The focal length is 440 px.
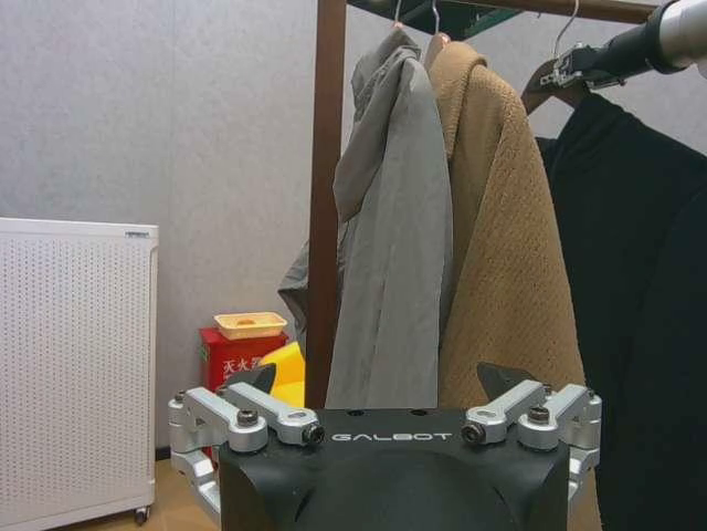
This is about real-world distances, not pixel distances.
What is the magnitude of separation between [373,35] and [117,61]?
1178mm

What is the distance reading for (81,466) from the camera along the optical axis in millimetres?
1513

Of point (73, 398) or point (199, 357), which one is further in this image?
point (199, 357)

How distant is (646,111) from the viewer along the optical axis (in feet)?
5.00

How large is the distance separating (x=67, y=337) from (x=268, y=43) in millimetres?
1477

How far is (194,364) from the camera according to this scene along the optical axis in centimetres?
202.7

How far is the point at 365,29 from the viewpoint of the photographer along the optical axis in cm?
214.3

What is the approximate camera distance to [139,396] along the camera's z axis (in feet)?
5.15

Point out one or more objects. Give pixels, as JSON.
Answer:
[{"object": "garment", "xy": [641, 277]}]

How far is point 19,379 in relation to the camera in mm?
1376

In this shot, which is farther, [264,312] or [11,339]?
[264,312]

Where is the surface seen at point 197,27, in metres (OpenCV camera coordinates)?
(-0.670, -1.037, 1.816)

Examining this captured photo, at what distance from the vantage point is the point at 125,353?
1.52 m

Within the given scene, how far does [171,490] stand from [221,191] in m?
1.30

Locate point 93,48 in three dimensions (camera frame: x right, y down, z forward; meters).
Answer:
(-1.011, -0.866, 1.656)

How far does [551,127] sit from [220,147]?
141.4 cm

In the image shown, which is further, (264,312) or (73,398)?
(264,312)

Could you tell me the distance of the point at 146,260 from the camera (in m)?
1.50
